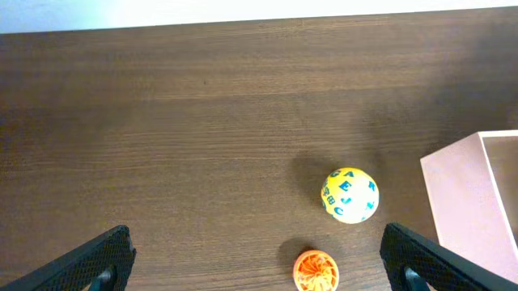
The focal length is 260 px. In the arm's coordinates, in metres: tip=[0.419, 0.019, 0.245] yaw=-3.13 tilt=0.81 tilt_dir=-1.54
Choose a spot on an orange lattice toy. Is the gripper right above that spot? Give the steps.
Orange lattice toy: at (316, 269)
Going straight down, the gripper lands at: (263, 242)
Error right in the picture ≈ 0.061 m
Error up in the picture ≈ -0.030 m
Picture right, in the arm's axes = (cos(yaw), sin(yaw)) = (cos(-3.13), sin(-3.13)) = (-1.000, -0.012)
Picture up, in the arm's axes = (-sin(yaw), cos(yaw)) = (0.012, -1.000)
Move = error right × picture right + error up × picture up = 0.061 × (-1.000, -0.012) + (-0.030) × (0.012, -1.000) = (-0.061, 0.029) m
Goal = tip + move = (0.419, 0.019) + (-0.061, 0.029) = (0.358, 0.048) m
Distance to move = √((-0.061)² + 0.029²) = 0.068 m
Lined up (within 0.02 m)? 0.068 ≥ 0.02, so no
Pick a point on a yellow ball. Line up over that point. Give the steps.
Yellow ball: at (350, 193)
Going straight down, the gripper lands at: (263, 242)
Error right in the picture ≈ 0.097 m
Error up in the picture ≈ 0.052 m
Picture right, in the arm's axes = (cos(yaw), sin(yaw)) = (cos(-3.13), sin(-3.13)) = (-1.000, -0.012)
Picture up, in the arm's axes = (-sin(yaw), cos(yaw)) = (0.012, -1.000)
Move = error right × picture right + error up × picture up = 0.097 × (-1.000, -0.012) + 0.052 × (0.012, -1.000) = (-0.096, -0.053) m
Goal = tip + move = (0.419, 0.019) + (-0.096, -0.053) = (0.323, -0.034) m
Distance to move = √((-0.096)² + (-0.053)²) = 0.110 m
Already lined up (within 0.02 m)? 0.110 ≥ 0.02, so no
